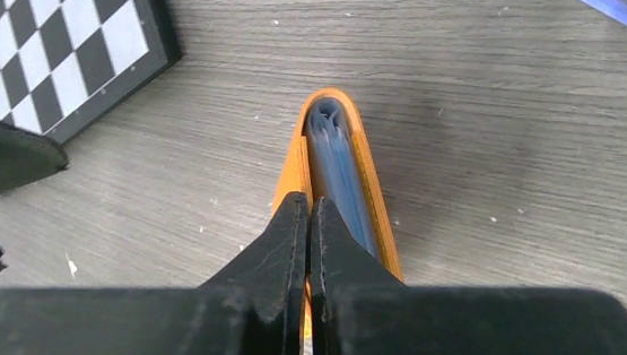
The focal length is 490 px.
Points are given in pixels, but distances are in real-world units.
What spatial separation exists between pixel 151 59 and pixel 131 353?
0.281m

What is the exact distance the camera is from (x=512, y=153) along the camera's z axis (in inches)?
7.80

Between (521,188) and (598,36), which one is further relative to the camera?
(521,188)

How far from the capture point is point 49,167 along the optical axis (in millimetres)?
204

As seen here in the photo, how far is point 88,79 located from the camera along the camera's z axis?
327mm

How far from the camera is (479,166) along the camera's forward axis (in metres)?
0.207

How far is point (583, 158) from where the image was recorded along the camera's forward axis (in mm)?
184

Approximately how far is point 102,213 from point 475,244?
28.1 cm

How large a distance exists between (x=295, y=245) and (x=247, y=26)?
0.647 ft

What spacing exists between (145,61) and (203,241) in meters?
0.116

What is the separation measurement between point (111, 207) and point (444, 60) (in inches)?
10.60

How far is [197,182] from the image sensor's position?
1.015 feet

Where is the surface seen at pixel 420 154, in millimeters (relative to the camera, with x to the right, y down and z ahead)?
(49, -11, 222)

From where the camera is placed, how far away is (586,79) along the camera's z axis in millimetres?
179

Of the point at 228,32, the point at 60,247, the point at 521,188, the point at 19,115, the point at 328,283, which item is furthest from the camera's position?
the point at 60,247

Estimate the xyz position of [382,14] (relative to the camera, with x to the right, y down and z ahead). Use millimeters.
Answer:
(32, -76, 223)

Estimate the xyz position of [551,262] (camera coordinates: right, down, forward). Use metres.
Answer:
(0.096, 0.034, 0.196)

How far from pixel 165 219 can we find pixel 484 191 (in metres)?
0.213

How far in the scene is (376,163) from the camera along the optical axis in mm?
235

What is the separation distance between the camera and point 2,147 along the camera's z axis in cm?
19.7

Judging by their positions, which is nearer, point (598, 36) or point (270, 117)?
point (598, 36)

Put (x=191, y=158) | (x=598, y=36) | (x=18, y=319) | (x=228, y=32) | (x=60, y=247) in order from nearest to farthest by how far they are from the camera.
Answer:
1. (x=18, y=319)
2. (x=598, y=36)
3. (x=228, y=32)
4. (x=191, y=158)
5. (x=60, y=247)

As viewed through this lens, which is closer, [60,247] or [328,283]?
[328,283]
